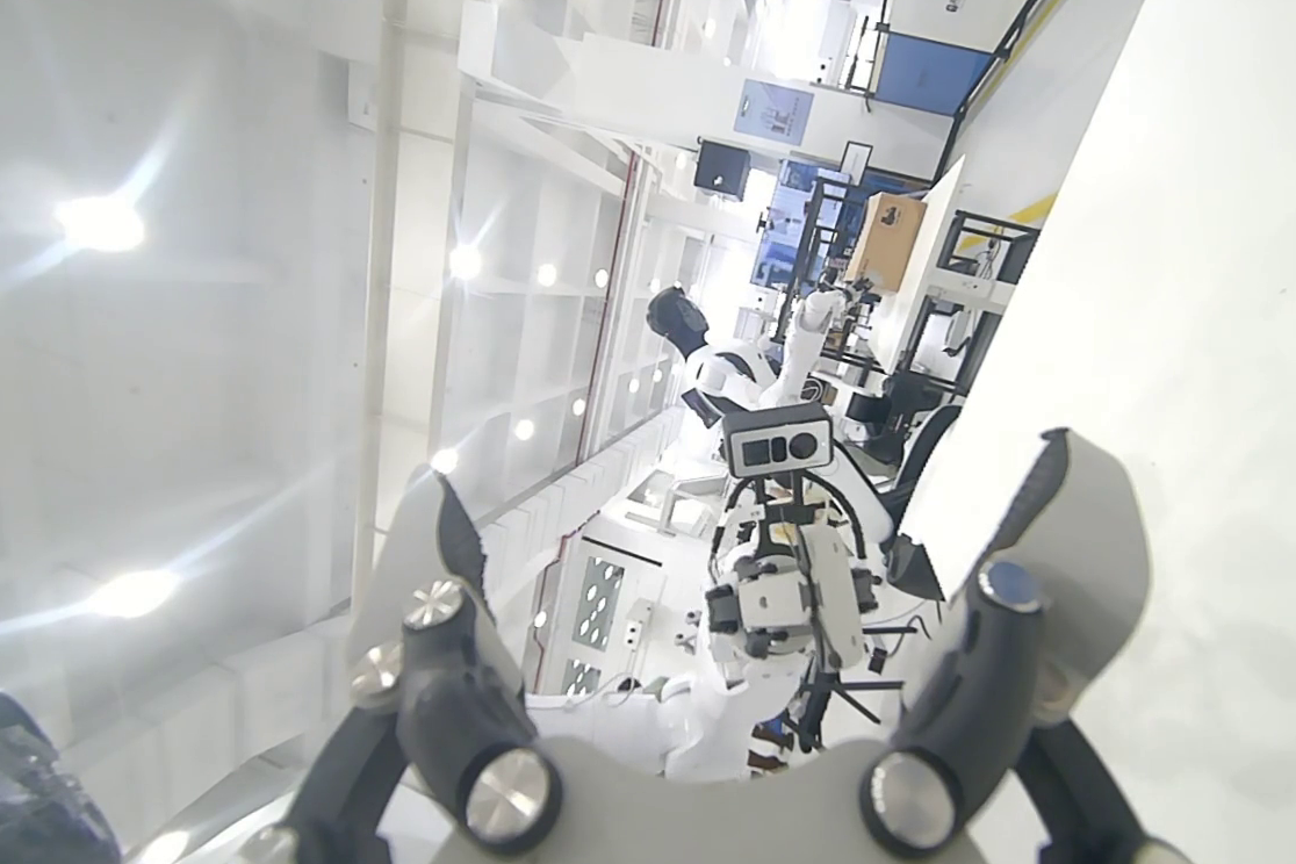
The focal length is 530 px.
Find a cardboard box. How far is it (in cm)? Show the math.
Position in the image: (892, 218)
Edges: (872, 283), (899, 195)
Size in the image = sqrt((899 - 872)^2 + (283 - 195)^2) = 92 px
Physical size ≈ 27.5 cm
Distance from the camera = focal length * physical size / size in the image = 530 * 27.5 / 92 = 158.4 cm
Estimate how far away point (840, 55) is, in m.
5.062
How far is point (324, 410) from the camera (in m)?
4.050
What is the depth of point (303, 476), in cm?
403.8
